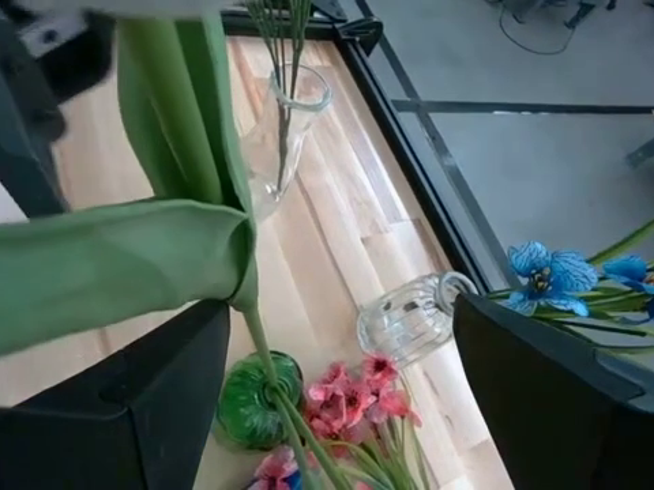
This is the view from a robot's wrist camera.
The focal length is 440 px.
<question>Please verify whether the lens is less than 0.9 meters from the spot at <344, 308>.</question>
<answer>yes</answer>
<question>For the spot at <547, 38> and the spot at <131, 157>, whose distance to the camera is larger?</question>
<answer>the spot at <547, 38></answer>
<question>The spot at <626, 217> is how far from the camera (meters)? A rough figure will do.</question>
<answer>roughly 2.3 meters</answer>
<question>What is the distance between the camera and the spot at <596, 203> (meters)? A rough figure will do.</question>
<answer>roughly 2.2 meters</answer>
<question>Could you work out the distance between the spot at <547, 38> and the spot at <626, 217> (meters)? A rough figure will do.</question>
<answer>roughly 1.3 meters</answer>
<question>I want to know how far the spot at <115, 94> is from the camera. Use meters. A rough figure will do.</question>
<answer>roughly 0.4 meters</answer>
